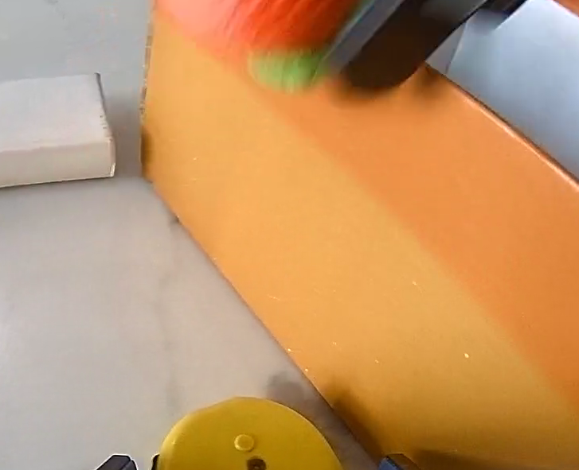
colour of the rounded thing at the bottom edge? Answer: Yellow
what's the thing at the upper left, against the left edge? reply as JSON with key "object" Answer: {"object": "white rectangular block"}
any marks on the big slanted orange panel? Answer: It has a few small pale specks scattered over it.
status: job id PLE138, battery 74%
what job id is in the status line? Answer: PLE138
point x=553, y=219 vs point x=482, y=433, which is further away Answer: point x=482, y=433
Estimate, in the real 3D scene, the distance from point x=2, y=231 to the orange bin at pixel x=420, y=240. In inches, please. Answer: 6.3
